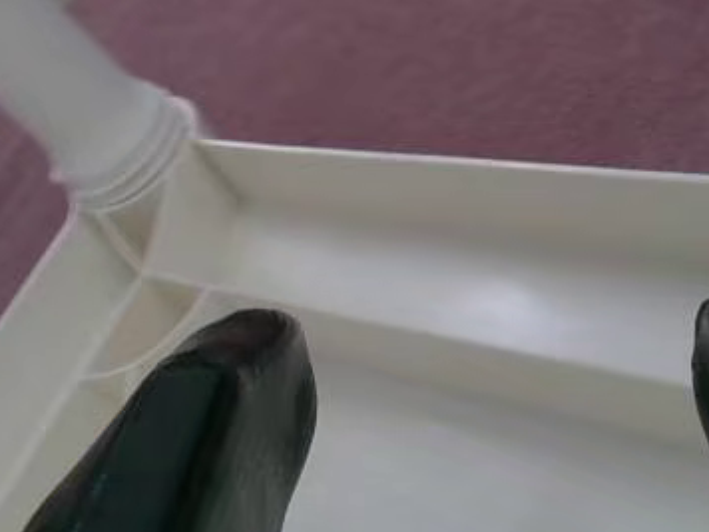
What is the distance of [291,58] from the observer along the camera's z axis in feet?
1.288

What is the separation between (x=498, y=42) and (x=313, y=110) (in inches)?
3.38

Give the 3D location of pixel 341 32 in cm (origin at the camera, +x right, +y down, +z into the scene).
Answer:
(-0.6, -10.9, 38.3)

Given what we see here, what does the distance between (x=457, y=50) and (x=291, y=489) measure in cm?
26.3

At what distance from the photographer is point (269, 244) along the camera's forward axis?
279 mm

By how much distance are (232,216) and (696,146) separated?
157 mm

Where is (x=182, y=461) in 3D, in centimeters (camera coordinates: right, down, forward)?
(-1.4, 1.5, 6.6)

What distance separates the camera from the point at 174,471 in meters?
0.065

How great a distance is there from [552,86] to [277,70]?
0.153 meters

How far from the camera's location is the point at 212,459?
0.067m

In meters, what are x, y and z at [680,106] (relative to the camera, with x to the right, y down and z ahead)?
(0.105, -0.051, 0.252)

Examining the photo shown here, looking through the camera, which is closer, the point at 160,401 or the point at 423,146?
the point at 160,401

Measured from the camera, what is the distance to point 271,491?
0.279 ft

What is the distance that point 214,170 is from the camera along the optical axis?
284mm

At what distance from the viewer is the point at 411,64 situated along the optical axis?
0.339 meters

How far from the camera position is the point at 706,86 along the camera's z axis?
251mm

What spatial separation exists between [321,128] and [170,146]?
3.40 inches

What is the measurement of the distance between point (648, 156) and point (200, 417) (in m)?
0.210

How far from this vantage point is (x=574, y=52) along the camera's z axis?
29.2cm
